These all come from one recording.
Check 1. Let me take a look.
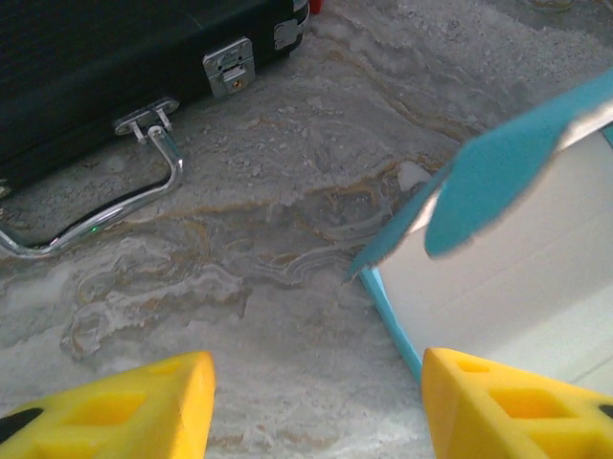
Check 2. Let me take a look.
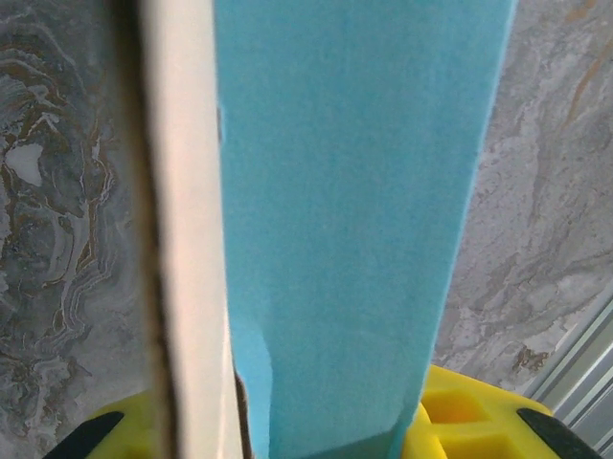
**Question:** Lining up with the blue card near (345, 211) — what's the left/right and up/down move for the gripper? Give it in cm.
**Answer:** right 0.3; up 5.2

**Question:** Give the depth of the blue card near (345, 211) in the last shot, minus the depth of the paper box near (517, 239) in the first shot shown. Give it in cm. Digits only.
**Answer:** -18.9

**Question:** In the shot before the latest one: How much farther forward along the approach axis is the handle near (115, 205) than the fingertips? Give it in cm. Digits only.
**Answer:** 12.3

